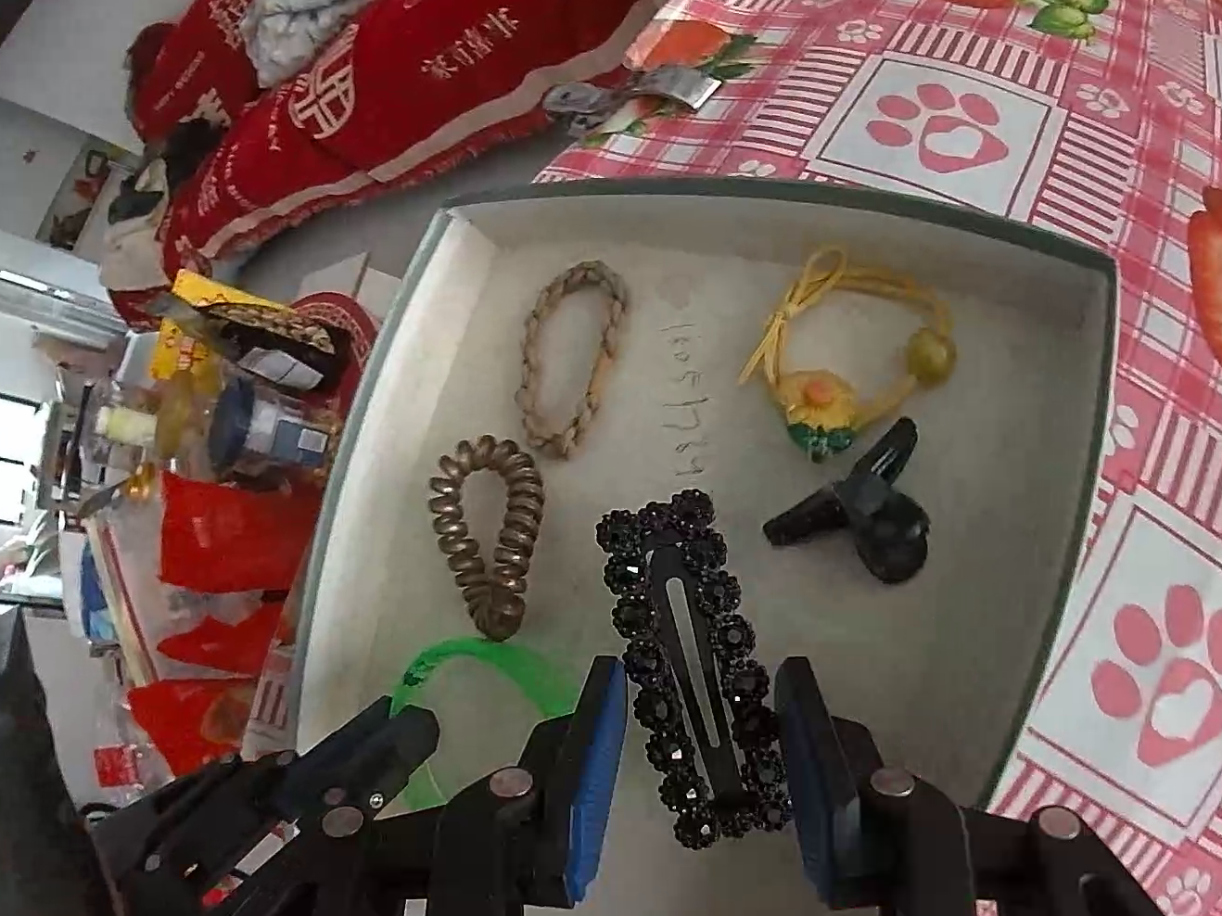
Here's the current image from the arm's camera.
Q1. Filling the blank in 'the black beaded barrette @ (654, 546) is to the ___ of the black hair clip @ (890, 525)', which word makes it false, left or right?
A1. right

Q2. Reading the objects left to right like words in a sentence, does the black hair clip come after or before the black beaded barrette?
A2. after

